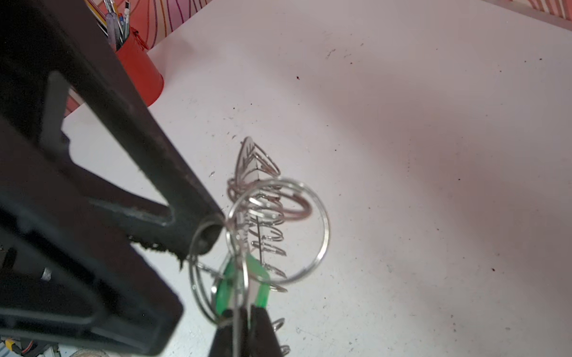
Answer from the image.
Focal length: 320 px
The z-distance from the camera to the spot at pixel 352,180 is 42.1 cm.
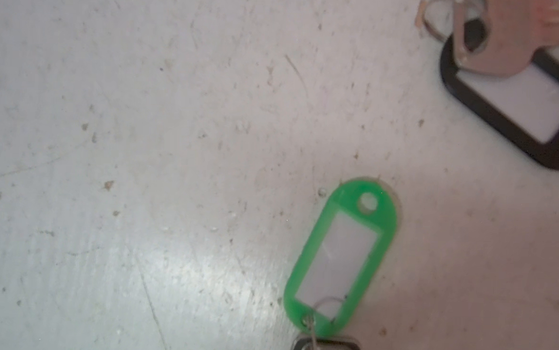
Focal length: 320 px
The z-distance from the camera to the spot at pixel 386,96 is 9.2 cm.
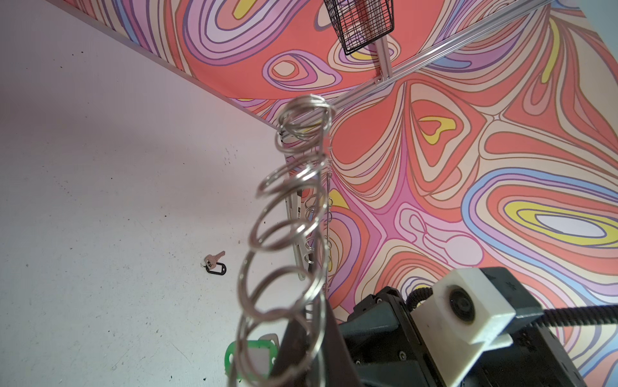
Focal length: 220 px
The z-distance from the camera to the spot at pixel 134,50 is 43.2 cm.
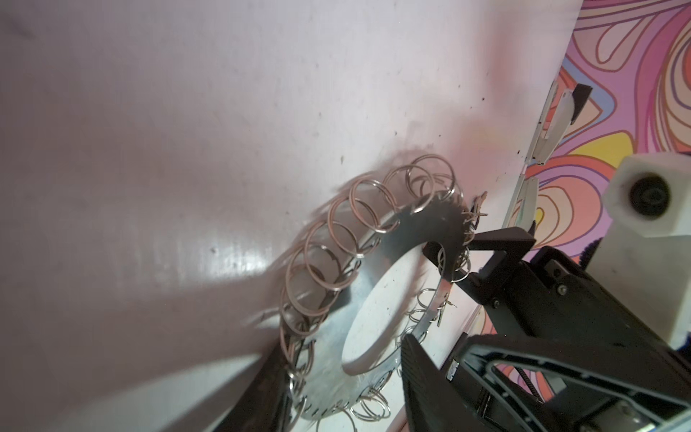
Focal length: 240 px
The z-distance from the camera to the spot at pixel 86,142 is 4.0 cm.
